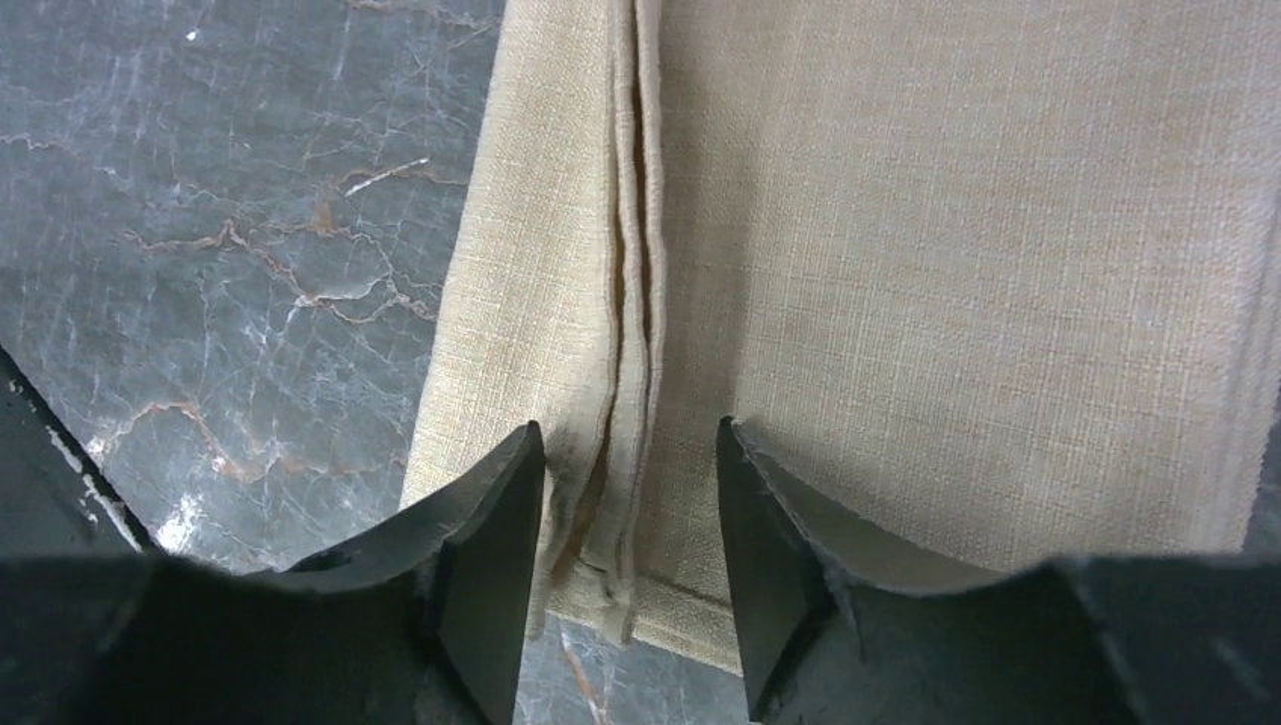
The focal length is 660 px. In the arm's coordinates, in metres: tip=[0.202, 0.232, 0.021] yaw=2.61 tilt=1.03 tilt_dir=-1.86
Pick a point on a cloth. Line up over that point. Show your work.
Cloth: at (878, 225)
Where the gripper would land: (630, 438)
Gap right in the image: about 0.055 m
Gap up in the image: about 0.045 m
Image right, in the arm's axes = (cos(yaw), sin(yaw)) = (cos(2.61), sin(2.61)) = (-0.862, 0.507)
Image up, in the arm's axes = (-sin(yaw), cos(yaw)) = (-0.507, -0.862)
Move = gap right * image right + gap up * image up = 0.055 * (-0.862, 0.507) + 0.045 * (-0.507, -0.862) = (-0.070, -0.011) m
Target = tip + move = (0.202, 0.232) + (-0.070, -0.011) = (0.132, 0.221) m
Distance to move = sqrt((-0.070)^2 + (-0.011)^2) = 0.071 m
Already lined up (within 0.02 m)? 0.071 >= 0.02, so no
